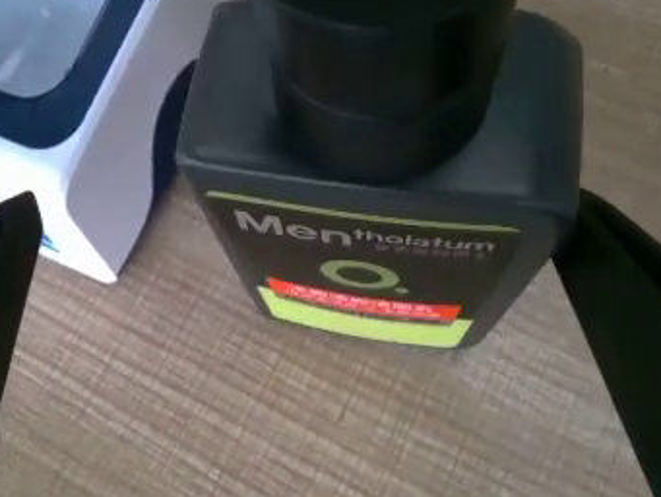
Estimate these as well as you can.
Prompt: What is the depth value of point (439, 237) in centimeters? Number only.
Response: 9.7

Prompt: Is point (57, 164) in excess of 6 centimetres from the lens?
Response: yes

Prompt: Could you figure out which of point (603, 340) and point (200, 400) is farther away?
Response: point (200, 400)

